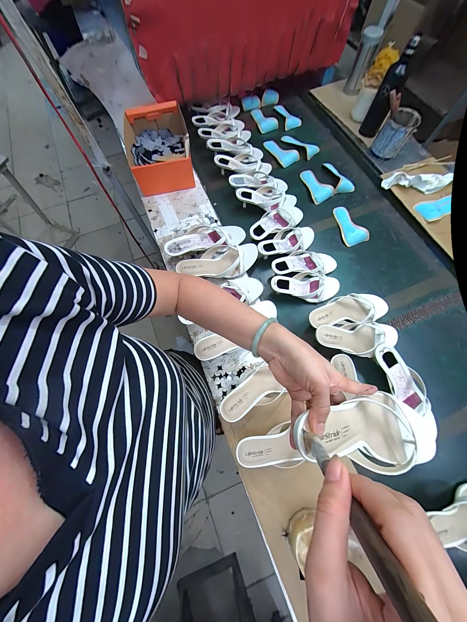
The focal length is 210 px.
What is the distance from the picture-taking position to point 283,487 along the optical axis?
1.560 ft

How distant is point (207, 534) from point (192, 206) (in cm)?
155.5

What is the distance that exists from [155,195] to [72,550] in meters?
0.871

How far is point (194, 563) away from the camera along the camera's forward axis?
1.022 m

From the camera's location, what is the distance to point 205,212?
740 mm

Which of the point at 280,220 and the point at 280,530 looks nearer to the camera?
the point at 280,530

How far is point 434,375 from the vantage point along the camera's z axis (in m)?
0.572

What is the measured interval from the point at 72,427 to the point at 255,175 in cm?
92.7

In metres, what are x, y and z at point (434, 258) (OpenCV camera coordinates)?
(0.690, -0.180, 0.712)

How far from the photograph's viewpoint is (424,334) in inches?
24.22

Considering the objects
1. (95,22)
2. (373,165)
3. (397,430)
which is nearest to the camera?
(397,430)

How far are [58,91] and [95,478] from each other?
1004mm

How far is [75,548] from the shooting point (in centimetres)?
14.1

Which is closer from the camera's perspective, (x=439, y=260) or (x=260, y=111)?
(x=439, y=260)

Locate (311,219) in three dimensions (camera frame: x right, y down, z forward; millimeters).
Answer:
(291, -338, 768)

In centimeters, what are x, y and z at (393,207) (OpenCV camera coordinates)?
(61.6, -39.7, 79.5)

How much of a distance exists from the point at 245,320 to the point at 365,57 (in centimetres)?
151.9

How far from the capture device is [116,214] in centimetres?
191.9

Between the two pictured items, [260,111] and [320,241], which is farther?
[260,111]

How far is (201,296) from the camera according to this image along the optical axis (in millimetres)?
328

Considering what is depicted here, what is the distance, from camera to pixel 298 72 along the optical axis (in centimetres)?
103.0

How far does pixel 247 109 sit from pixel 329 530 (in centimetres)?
150.2

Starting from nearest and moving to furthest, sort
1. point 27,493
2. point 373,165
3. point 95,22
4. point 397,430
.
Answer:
point 27,493, point 397,430, point 373,165, point 95,22
